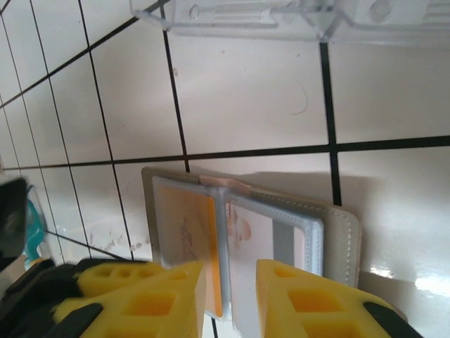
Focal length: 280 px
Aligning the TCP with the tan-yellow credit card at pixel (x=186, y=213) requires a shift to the left.
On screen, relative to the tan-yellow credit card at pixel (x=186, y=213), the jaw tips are lower.
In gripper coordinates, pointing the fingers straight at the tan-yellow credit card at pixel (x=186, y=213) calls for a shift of 28 mm left and 35 mm down.
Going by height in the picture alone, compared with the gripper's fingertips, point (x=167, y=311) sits lower.
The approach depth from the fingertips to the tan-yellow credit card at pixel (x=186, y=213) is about 86 mm.
